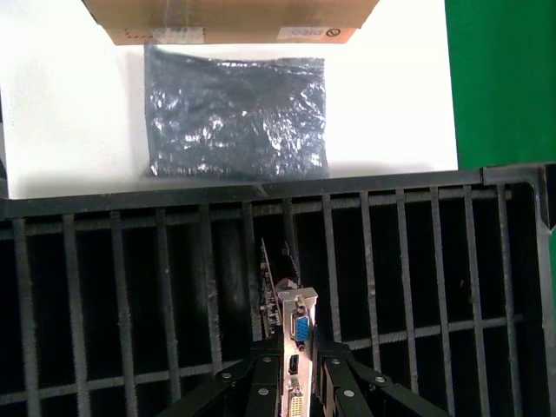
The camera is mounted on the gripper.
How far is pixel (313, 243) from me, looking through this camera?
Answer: 34.9 cm
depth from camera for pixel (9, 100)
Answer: 40.0 cm
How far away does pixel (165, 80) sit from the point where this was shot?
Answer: 42.2 cm
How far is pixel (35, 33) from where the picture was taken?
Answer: 40.5 cm
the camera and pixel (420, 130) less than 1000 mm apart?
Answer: yes
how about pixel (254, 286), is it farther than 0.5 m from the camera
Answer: no
